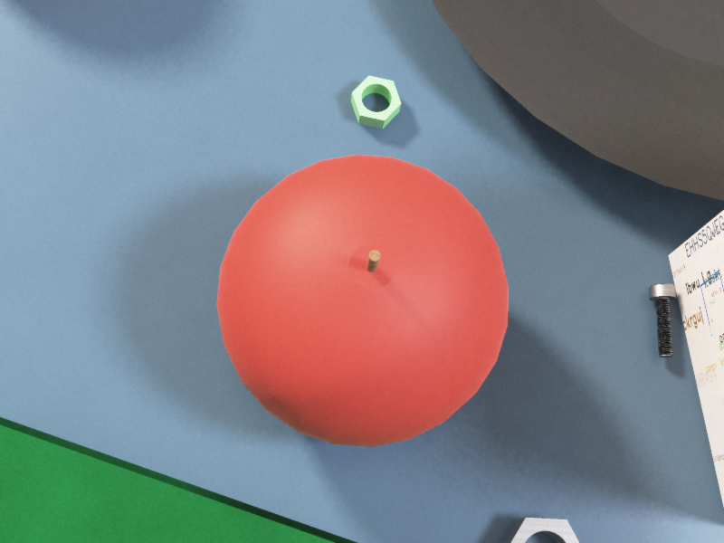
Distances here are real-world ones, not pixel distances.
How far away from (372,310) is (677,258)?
0.114 metres

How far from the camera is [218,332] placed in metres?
0.324

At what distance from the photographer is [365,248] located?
262mm

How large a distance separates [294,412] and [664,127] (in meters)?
0.141

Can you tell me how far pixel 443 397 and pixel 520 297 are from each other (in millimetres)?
69

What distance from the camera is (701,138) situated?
33.2cm

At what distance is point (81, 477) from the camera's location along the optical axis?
30.1cm

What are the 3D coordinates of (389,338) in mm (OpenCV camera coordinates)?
(6, 15, 260)

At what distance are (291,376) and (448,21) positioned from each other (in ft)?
0.401

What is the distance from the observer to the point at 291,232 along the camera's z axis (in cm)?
26.7

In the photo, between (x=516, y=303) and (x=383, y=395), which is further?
(x=516, y=303)

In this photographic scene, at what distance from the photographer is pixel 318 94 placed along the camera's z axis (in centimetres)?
34.4

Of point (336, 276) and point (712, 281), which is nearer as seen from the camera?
point (336, 276)

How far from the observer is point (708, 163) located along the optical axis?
1.071 ft

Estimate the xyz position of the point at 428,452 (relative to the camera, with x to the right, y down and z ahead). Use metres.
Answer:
(0.019, 0.050, 0.319)

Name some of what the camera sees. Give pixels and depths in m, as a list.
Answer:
- nut (380,89): 0.342 m

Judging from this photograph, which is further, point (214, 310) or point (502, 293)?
point (214, 310)

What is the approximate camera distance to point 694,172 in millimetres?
324
